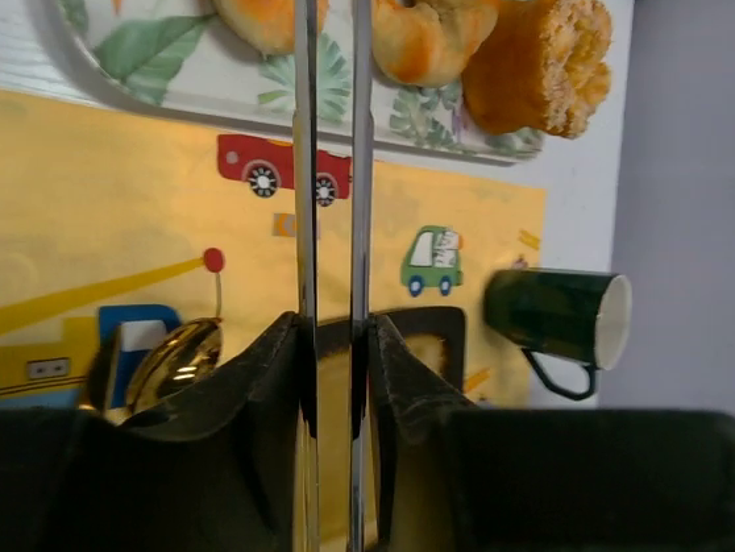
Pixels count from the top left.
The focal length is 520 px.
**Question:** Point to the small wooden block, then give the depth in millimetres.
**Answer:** No small wooden block visible

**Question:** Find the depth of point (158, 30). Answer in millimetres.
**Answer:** Around 236 mm

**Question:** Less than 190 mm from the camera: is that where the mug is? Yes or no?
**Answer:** No

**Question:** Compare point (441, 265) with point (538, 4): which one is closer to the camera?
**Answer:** Point (538, 4)

